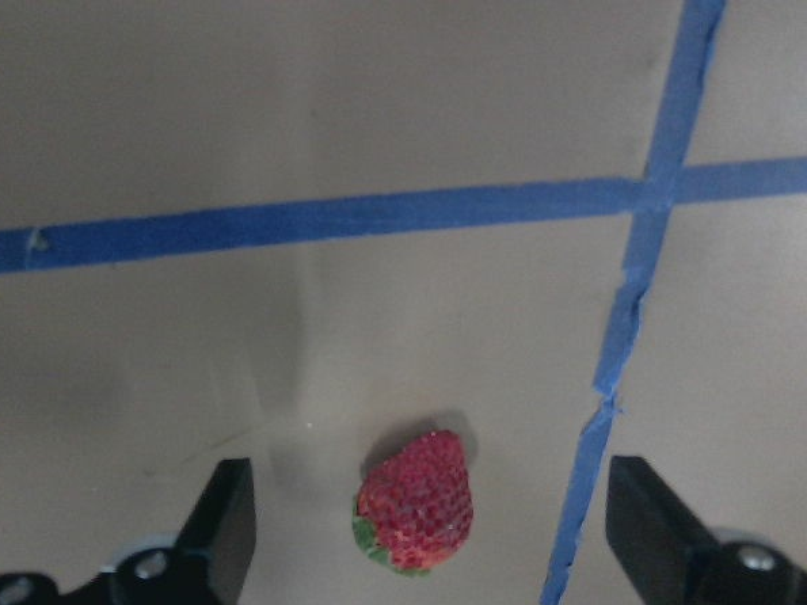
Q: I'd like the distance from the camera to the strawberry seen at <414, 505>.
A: 163 mm.
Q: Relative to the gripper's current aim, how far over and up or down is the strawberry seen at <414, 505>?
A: 4 mm to the left, 8 mm down.
